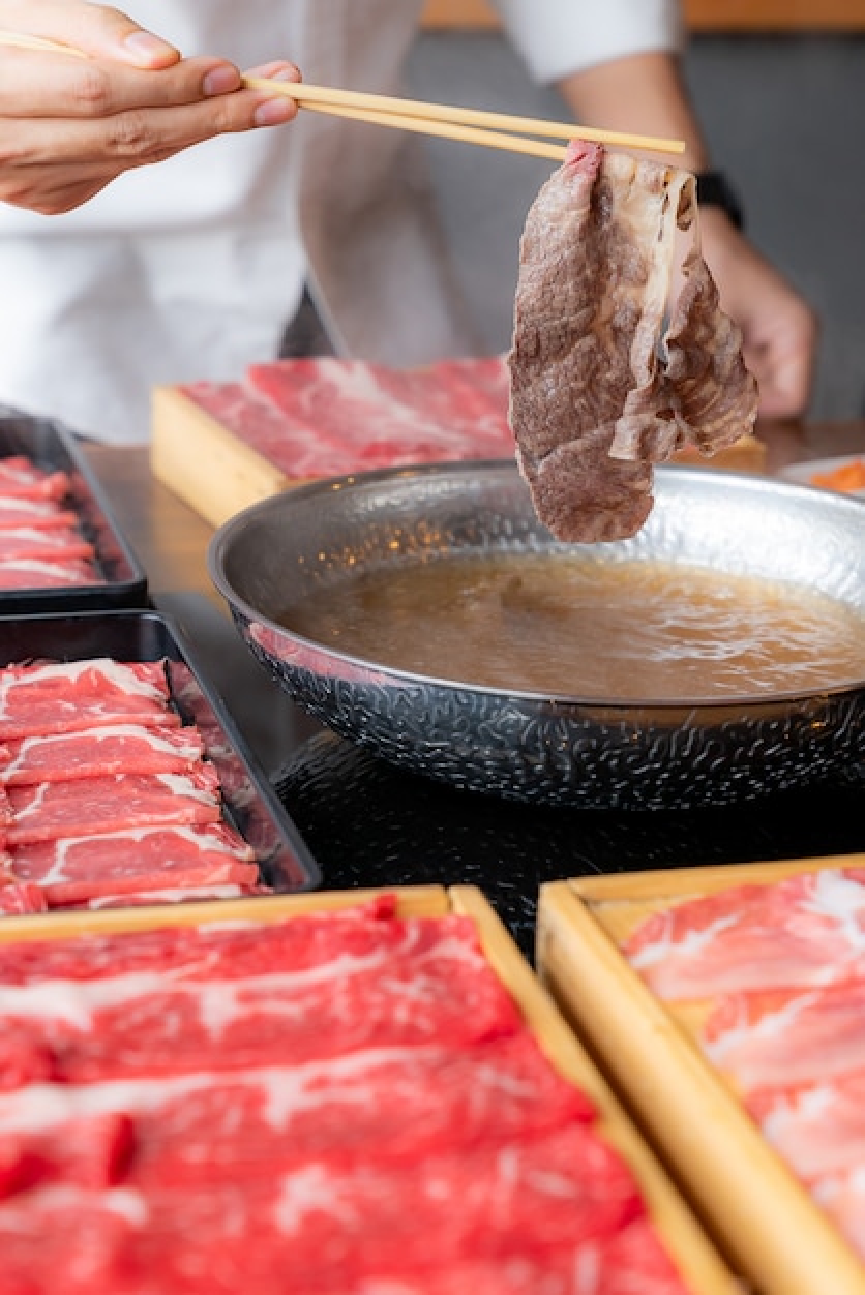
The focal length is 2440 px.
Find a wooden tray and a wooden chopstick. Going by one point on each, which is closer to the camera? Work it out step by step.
Wooden tray: pixel (257, 478), depth ≈ 112.6 cm
Wooden chopstick: pixel (456, 118), depth ≈ 87.0 cm
Depths: 87.0 < 112.6
Closer: wooden chopstick
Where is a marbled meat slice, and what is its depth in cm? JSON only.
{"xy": [617, 344], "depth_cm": 90.3}
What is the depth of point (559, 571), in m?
0.991
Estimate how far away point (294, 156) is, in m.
1.380
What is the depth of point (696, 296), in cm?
89.6
